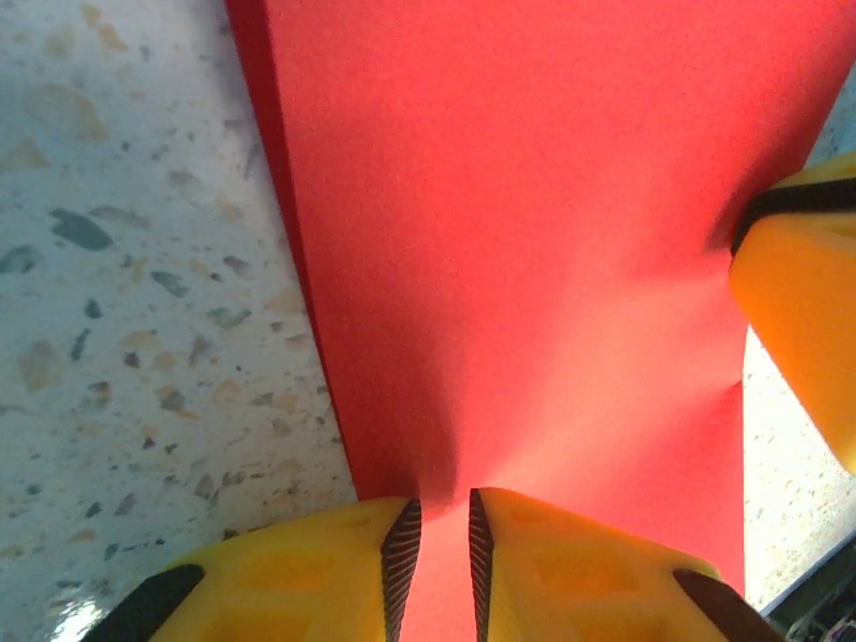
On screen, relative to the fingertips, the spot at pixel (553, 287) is higher.
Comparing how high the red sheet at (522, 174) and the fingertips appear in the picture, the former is higher.
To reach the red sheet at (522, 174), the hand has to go right.
